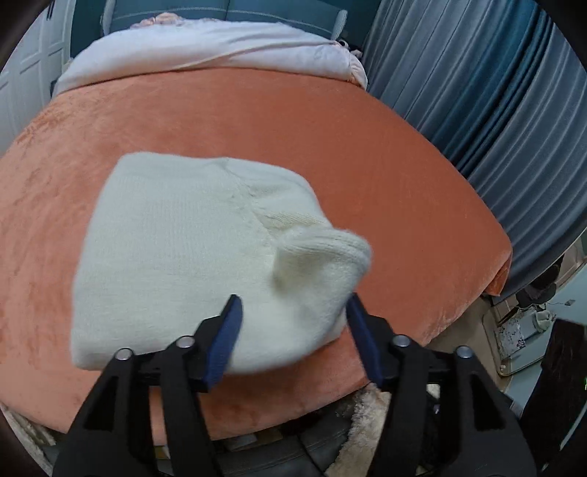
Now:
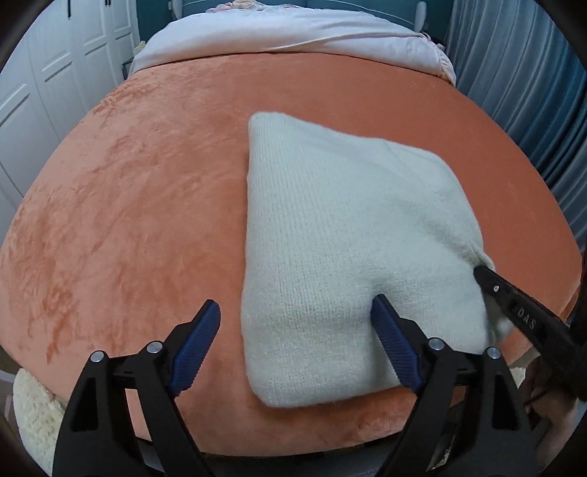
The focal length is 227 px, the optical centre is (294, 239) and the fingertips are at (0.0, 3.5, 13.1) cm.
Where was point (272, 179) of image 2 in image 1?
[105, 213]
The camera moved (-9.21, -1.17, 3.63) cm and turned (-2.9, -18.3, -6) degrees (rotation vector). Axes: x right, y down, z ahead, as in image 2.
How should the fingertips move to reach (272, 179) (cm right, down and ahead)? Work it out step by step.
Same point in image 1: (105, 213)
Lens distortion: too large to triangulate
Depth: about 17.6 cm
Right of the camera = (x - centre x) * depth / focal length = (272 - 294) * 17.6 / 227 = -1.7 cm
Down from the camera = (y - centre y) * depth / focal length = (179 - 239) * 17.6 / 227 = -4.7 cm
Offset = (right, down, depth) - fingertips = (-1.7, -4.7, 17.6) - (0.0, 3.5, 13.1) = (-1.7, -8.2, 4.5) cm
Between the fingers? no
